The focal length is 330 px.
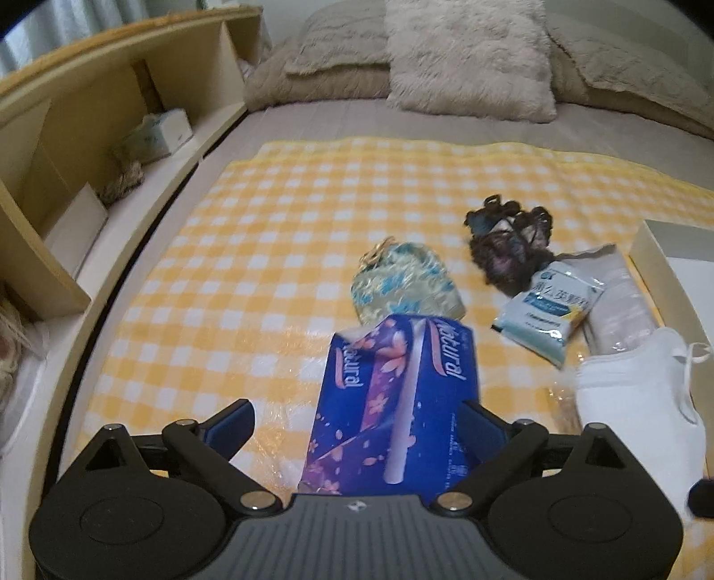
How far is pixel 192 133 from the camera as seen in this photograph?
55.8 cm

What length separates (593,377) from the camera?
168 mm

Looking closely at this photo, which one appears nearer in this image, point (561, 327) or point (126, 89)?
point (561, 327)

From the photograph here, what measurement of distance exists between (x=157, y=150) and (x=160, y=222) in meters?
0.251

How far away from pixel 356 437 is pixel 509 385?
13.3cm

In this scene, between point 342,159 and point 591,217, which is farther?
point 342,159

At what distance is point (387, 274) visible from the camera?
249 millimetres

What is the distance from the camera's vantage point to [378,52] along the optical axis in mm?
552

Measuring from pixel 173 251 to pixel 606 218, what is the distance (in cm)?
53.9

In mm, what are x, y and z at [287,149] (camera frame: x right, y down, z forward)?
(-112, -287, 480)

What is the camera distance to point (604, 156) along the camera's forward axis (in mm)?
396

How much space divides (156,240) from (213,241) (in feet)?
0.369

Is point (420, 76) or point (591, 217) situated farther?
point (420, 76)

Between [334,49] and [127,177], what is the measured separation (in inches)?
20.47

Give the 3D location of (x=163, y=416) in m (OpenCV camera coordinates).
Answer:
(-0.150, 0.070, 0.221)

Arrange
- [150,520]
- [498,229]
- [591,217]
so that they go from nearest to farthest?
[150,520] → [498,229] → [591,217]

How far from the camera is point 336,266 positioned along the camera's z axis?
1.013ft

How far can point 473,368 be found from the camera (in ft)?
0.577

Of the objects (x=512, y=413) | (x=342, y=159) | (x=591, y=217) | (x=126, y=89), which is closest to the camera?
(x=512, y=413)

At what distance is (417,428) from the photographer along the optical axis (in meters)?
0.148

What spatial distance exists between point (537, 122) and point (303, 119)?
0.484m

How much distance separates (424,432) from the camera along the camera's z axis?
0.481ft

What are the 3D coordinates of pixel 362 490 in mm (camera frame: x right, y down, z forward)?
(3, 72, 134)
